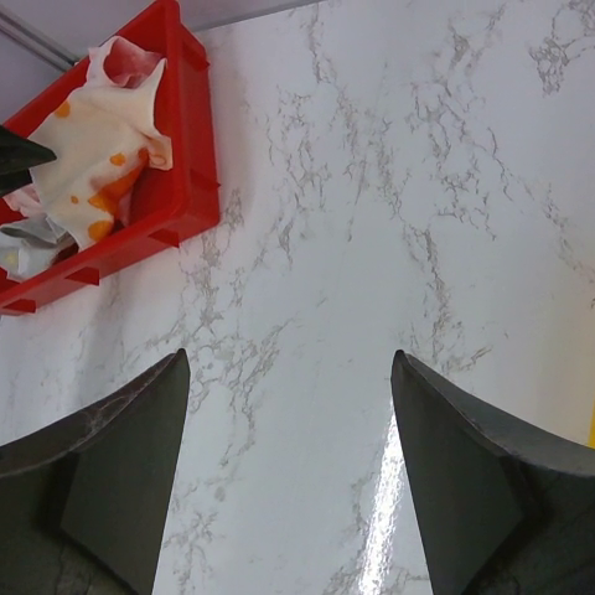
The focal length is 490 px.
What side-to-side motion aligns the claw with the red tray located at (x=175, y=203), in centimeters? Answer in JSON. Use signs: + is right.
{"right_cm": -11.3}
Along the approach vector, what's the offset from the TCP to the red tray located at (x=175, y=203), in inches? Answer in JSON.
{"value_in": 11.7}
